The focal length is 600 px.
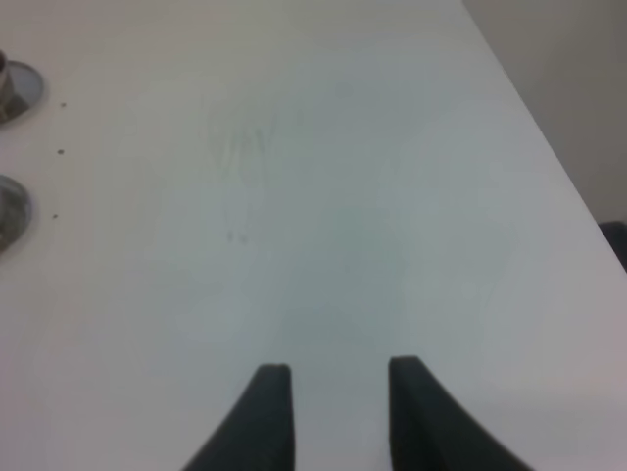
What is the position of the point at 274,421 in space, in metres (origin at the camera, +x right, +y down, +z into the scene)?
(-0.006, 0.029, 0.092)

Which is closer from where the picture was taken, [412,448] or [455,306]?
[412,448]

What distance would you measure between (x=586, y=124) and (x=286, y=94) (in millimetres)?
616

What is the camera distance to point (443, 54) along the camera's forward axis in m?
0.64

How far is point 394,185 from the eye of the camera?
52.1cm

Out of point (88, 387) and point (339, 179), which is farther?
point (339, 179)

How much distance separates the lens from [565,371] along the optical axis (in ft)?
1.38

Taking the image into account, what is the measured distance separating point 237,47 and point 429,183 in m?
0.26

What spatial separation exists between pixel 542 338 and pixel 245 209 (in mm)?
249

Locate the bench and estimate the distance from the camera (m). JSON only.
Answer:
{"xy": [343, 196], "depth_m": 0.509}

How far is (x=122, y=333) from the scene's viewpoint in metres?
0.42

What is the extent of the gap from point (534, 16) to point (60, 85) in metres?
0.62

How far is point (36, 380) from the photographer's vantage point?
39.4 centimetres

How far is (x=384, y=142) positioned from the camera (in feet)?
1.81

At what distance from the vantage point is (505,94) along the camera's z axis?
607 mm

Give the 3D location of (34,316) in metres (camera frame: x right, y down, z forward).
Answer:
(-0.197, 0.056, 0.422)

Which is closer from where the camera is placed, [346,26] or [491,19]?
[346,26]

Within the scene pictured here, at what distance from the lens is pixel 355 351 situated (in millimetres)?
420
